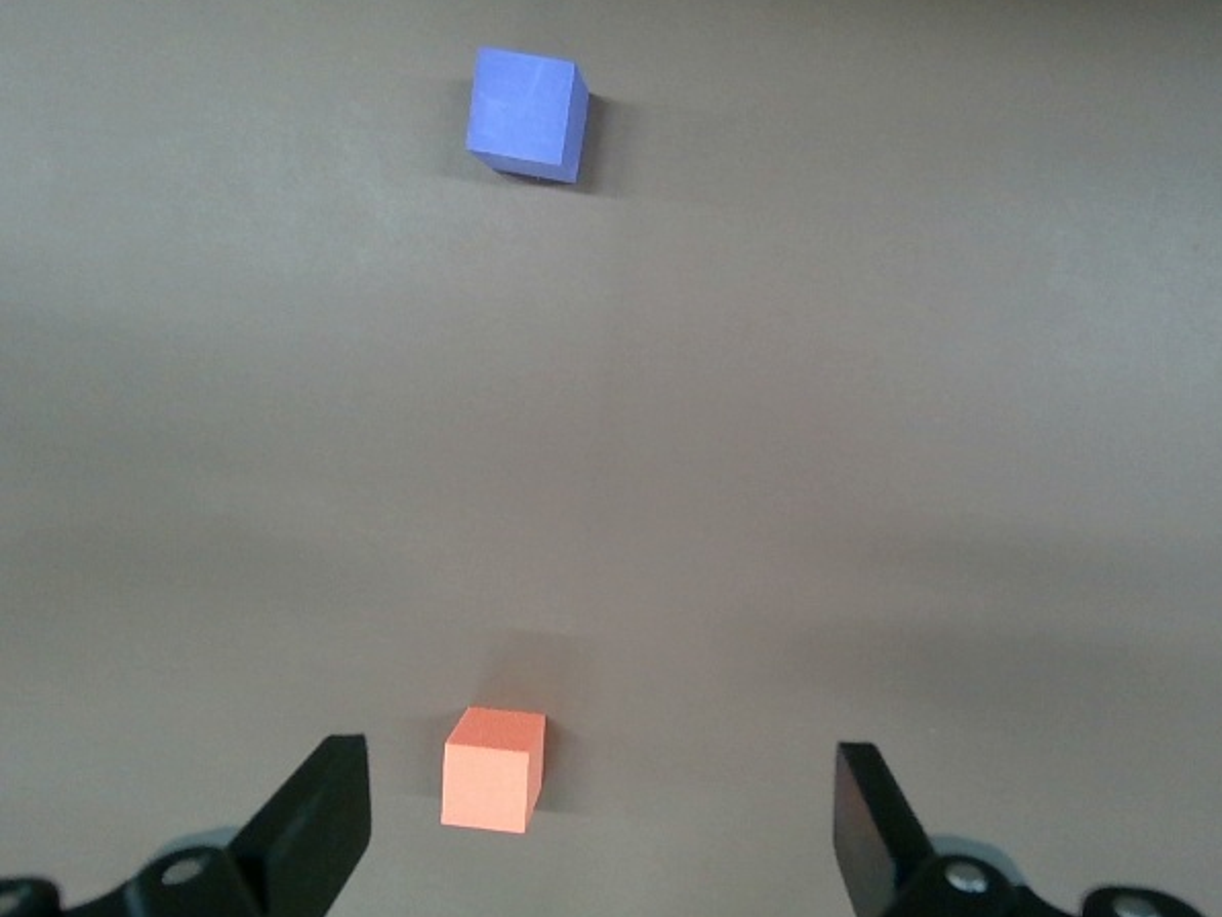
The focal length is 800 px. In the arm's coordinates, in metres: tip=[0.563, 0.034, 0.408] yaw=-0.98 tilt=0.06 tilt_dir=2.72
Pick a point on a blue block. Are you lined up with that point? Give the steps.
Blue block: pixel (530, 99)
Spot straight below the gripper: (669, 465)
Gap right in the image ≈ -0.080 m
Gap up in the image ≈ 0.233 m
Image right, in the arm's axes = (cos(yaw), sin(yaw)) = (cos(-0.98), sin(-0.98)) = (0.557, -0.830)
Image up, in the arm's axes = (-sin(yaw), cos(yaw)) = (0.830, 0.557)
Move = gap right · image right + gap up · image up = -0.080 · (0.557, -0.830) + 0.233 · (0.830, 0.557) = (0.149, 0.196) m
New position = tip + move = (0.563, 0.034) + (0.149, 0.196) = (0.712, 0.230) m
Length of the move = √(0.149² + 0.196²) = 0.246 m
Lined up (within 0.02 m)? 0.246 ≥ 0.02, so no
